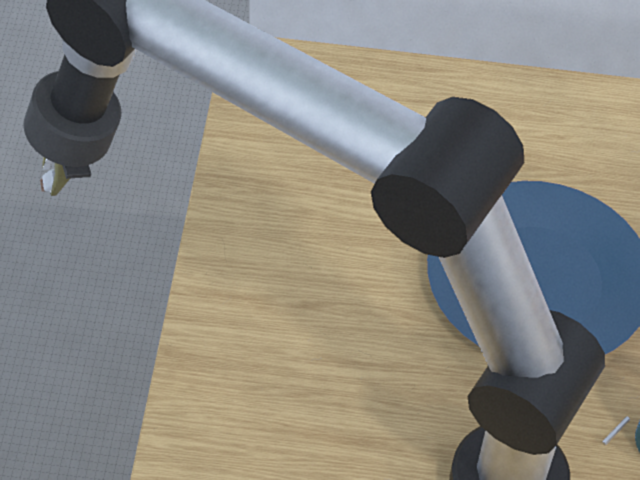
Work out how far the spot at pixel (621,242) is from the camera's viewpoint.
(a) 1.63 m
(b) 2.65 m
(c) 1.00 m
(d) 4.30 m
(a)
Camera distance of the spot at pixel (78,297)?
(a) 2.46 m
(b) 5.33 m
(a)
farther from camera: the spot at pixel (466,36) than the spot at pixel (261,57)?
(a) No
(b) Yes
(b)
